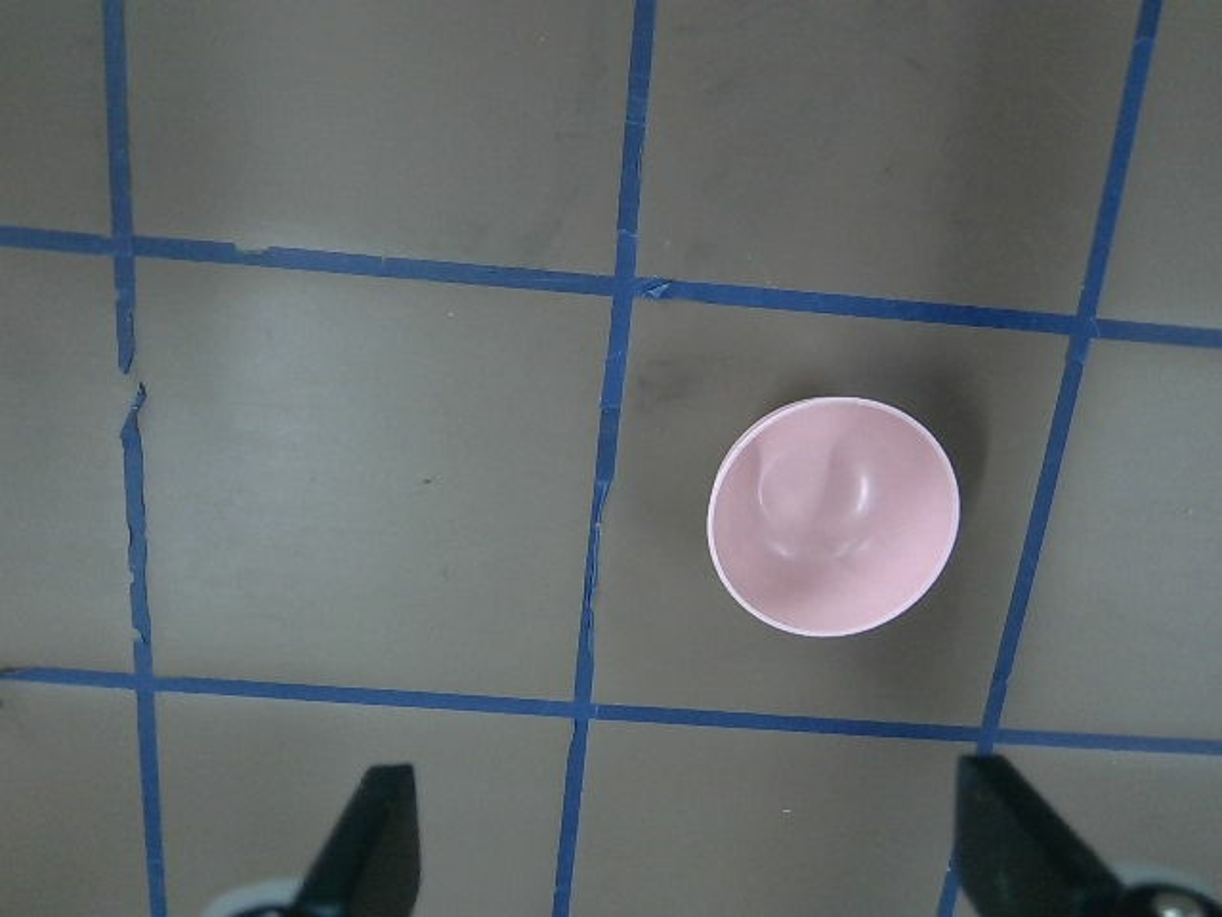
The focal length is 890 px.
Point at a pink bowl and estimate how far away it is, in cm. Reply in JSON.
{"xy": [833, 505], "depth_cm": 46.7}
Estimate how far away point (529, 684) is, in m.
0.496
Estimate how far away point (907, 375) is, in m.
0.455
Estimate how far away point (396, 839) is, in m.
0.133
